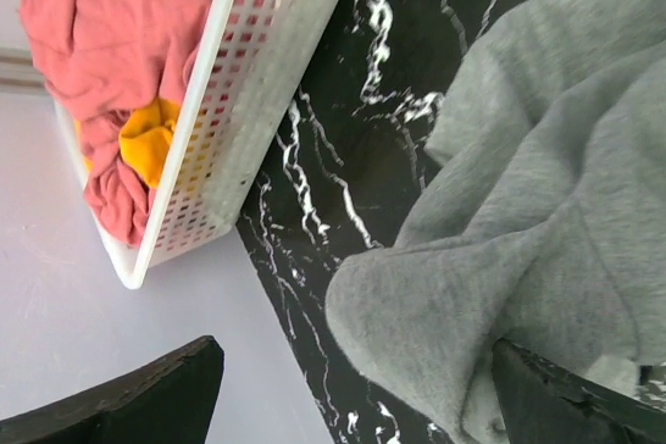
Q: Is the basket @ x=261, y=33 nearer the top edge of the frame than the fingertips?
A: Yes.
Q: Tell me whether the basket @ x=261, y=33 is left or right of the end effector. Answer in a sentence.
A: In the photo, the basket is found to the left of the gripper.
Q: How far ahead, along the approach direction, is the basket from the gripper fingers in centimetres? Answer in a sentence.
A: The gripper's remaining advance to be level with the basket is 21.3cm.
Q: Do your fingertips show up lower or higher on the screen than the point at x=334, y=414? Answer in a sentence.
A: The fingertips are higher in the photo.
